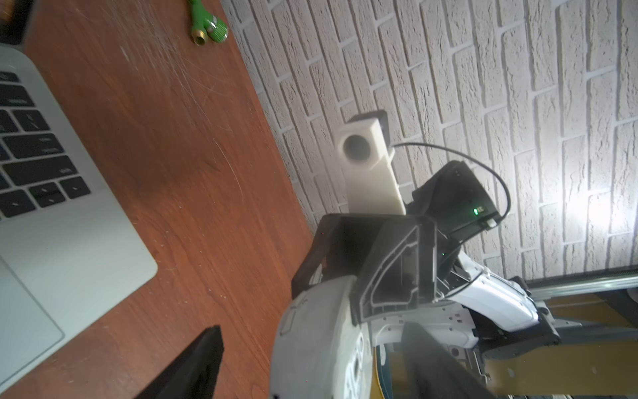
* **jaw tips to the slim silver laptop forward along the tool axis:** 88 millimetres
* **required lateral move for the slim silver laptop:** left
